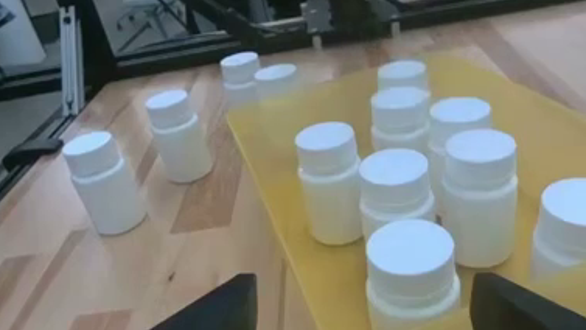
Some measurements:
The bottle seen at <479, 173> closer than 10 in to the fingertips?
Yes
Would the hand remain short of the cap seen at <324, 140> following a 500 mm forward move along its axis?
No
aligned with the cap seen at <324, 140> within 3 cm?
Yes
